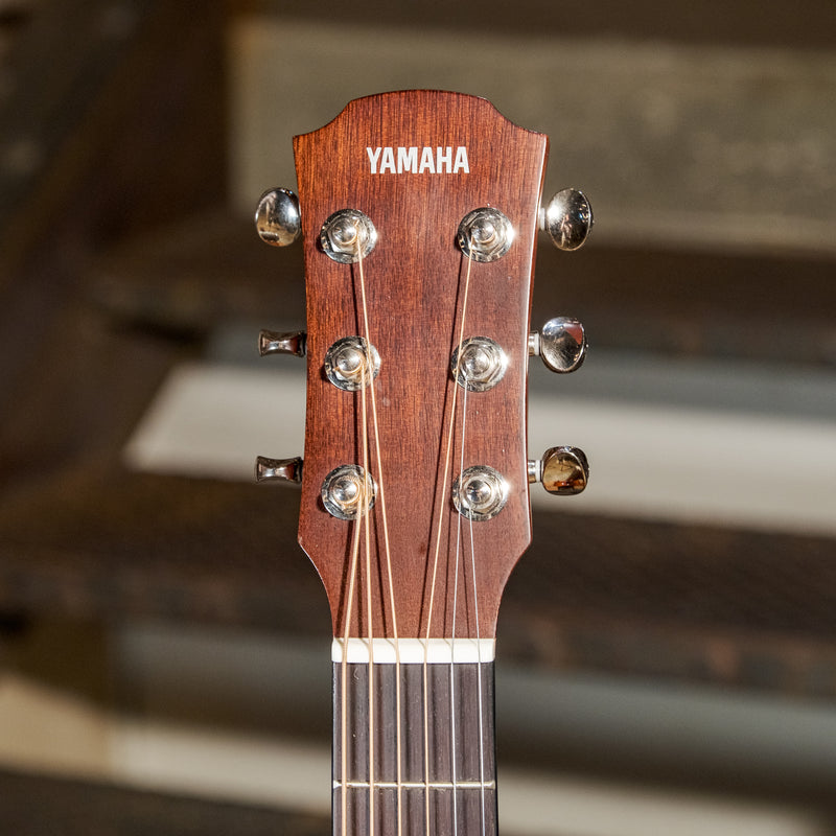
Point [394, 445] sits 48.0 cm from the camera.
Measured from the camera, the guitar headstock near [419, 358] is 47.6 cm away.
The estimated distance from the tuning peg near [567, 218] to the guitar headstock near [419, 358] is 5.5 cm.
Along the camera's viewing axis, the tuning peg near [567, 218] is 46.1 cm out.
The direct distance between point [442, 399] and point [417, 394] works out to 0.7 cm.
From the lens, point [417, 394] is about 47.7 cm away.
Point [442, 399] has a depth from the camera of 47.8 cm.
